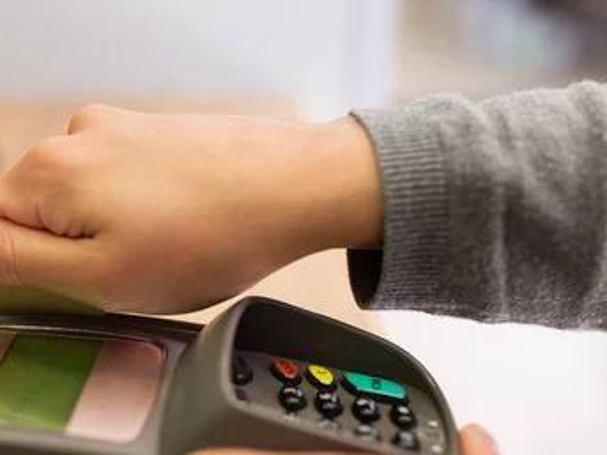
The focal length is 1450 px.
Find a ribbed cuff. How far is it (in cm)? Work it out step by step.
Location: (404, 213)
Endpoints: (399, 307), (409, 107)
Apparent span = √((409 - 399)² + (307 - 107)²) = 200 px
Physical span ≈ 6.5 cm
Distance from the camera = focal length · physical span / apparent span = 1450 · 6.5 / 200 = 47.1 cm
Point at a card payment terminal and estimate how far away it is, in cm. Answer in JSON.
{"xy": [130, 420], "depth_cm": 43.3}
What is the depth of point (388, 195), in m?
0.466
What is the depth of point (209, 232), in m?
0.460
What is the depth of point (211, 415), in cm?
41.4
